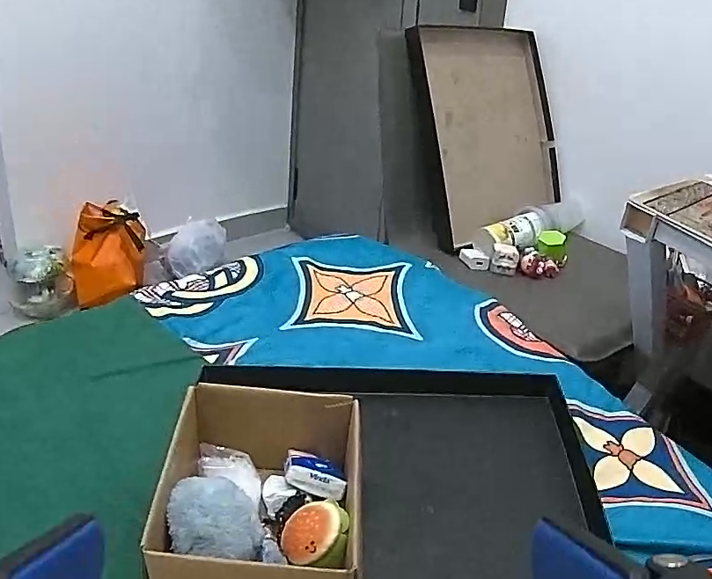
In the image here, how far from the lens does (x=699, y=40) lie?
1.028m

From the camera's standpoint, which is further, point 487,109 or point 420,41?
point 487,109

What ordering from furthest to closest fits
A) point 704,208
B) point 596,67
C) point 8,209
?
point 8,209 → point 596,67 → point 704,208

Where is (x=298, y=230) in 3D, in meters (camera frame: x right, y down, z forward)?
(-0.197, -0.207, 2.266)

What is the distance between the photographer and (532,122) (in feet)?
4.418

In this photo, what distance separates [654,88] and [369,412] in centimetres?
87.5

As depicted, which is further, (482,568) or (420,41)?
(420,41)

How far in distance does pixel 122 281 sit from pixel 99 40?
66.7cm

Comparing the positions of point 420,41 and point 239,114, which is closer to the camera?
point 420,41

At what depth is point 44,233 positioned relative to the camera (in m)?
1.712

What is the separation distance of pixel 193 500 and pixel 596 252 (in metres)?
1.024

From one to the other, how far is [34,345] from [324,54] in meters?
1.399

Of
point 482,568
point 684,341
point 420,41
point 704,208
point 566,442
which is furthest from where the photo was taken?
point 420,41

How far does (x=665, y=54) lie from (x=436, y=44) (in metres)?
0.440

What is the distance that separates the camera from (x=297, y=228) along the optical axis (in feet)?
7.423

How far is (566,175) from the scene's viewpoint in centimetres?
136.3

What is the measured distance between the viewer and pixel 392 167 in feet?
3.809

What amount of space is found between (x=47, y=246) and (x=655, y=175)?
5.047 feet

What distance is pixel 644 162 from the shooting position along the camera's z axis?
119.8 centimetres

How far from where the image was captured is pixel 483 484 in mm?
646

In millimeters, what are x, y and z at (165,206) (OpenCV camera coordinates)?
(-576, -261, 1928)

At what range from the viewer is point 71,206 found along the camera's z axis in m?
1.735

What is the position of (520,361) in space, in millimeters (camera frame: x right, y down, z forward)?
(217, 91, 842)
